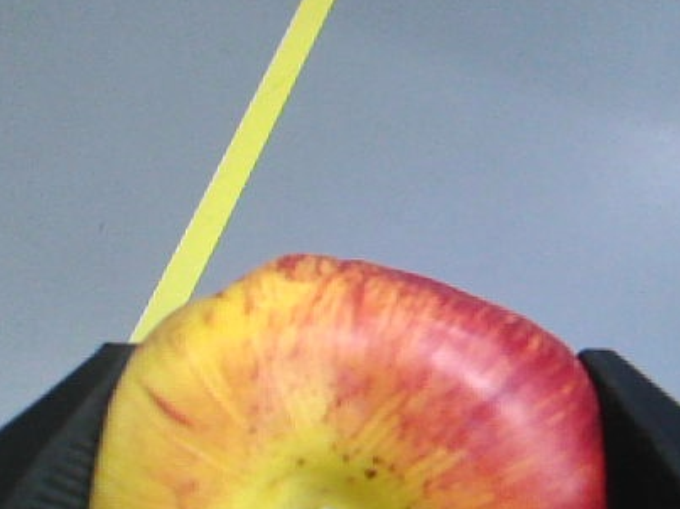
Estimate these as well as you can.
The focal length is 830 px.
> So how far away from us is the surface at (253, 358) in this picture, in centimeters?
Maybe 10.0 cm.
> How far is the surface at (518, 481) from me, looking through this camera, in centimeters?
The depth is 9.5 cm.
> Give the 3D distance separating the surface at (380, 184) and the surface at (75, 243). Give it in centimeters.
Estimated: 49.4 cm.
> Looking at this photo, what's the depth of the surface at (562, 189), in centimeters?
Close to 124.7 cm.
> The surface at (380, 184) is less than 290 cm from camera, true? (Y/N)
Y.
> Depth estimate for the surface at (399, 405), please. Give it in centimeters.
9.7 cm from the camera.
